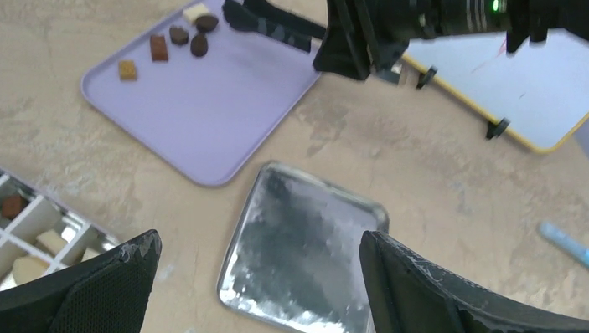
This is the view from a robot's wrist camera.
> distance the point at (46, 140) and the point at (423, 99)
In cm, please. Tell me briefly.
Best guess: 55.3 cm.
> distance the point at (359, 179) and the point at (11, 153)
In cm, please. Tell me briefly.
Best guess: 41.5 cm.
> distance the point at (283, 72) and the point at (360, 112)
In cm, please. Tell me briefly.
Best guess: 13.3 cm.
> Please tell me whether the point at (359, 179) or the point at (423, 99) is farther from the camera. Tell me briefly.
The farther one is the point at (423, 99).
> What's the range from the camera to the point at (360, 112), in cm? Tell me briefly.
Estimated at 56.2 cm.
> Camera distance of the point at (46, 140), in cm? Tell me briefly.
Depth: 39.4 cm.
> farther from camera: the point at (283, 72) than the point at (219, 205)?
yes
